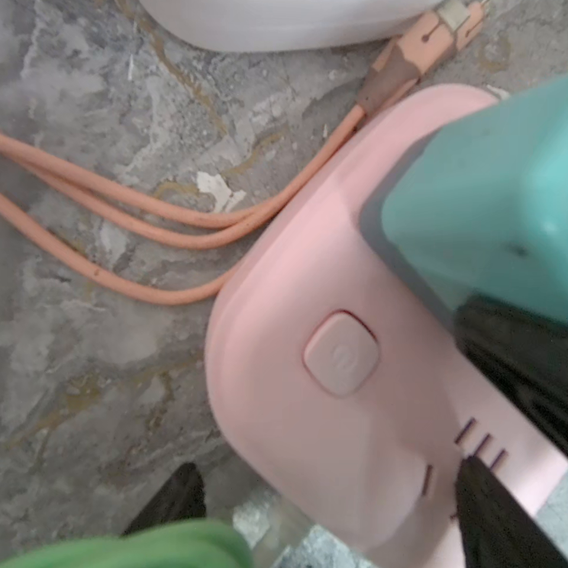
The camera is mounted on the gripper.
Question: Point to the square button, then give the depth in millimeters.
Answer: (339, 352), 87 mm

